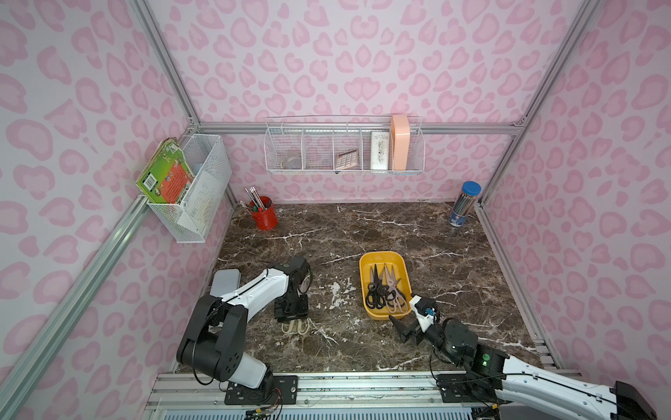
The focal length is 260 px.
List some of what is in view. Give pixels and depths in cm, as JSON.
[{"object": "pink kitchen scissors", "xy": [395, 296], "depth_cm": 90.7}, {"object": "all black scissors", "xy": [377, 291], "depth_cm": 91.6}, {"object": "yellow storage box", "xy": [386, 286], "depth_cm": 93.6}, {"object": "round tape on shelf", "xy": [289, 162], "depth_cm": 94.5}, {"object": "pens in bucket", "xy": [258, 205], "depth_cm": 110.2}, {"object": "small calculator on shelf", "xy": [346, 159], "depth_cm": 96.2}]
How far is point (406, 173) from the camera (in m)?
0.961
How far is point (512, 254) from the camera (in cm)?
108.4
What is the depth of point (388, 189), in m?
1.221
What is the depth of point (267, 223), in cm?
117.7
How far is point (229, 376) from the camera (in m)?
0.460
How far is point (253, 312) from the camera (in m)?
0.530
